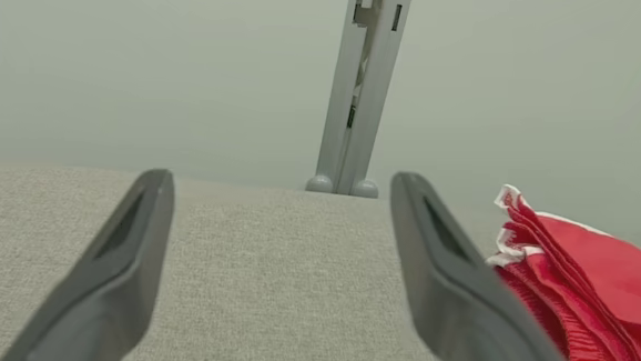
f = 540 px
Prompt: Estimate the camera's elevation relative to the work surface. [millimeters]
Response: It's 217 millimeters up.

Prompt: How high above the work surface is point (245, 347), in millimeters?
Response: Its height is 0 millimeters.

